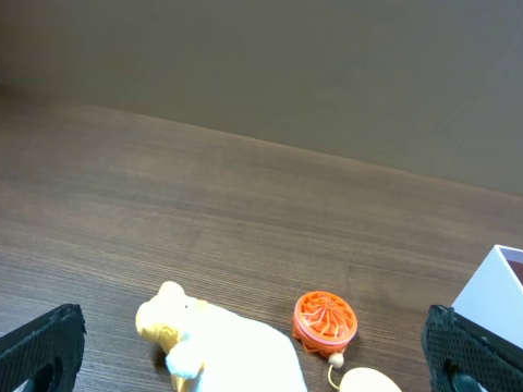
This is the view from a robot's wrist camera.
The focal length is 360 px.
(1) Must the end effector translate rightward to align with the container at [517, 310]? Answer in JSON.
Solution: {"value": true}
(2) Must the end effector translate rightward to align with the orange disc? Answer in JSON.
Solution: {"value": true}
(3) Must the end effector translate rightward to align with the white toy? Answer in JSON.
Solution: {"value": false}
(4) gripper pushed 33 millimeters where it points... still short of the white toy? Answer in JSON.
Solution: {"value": true}
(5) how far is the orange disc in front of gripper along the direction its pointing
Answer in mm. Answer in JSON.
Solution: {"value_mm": 142}
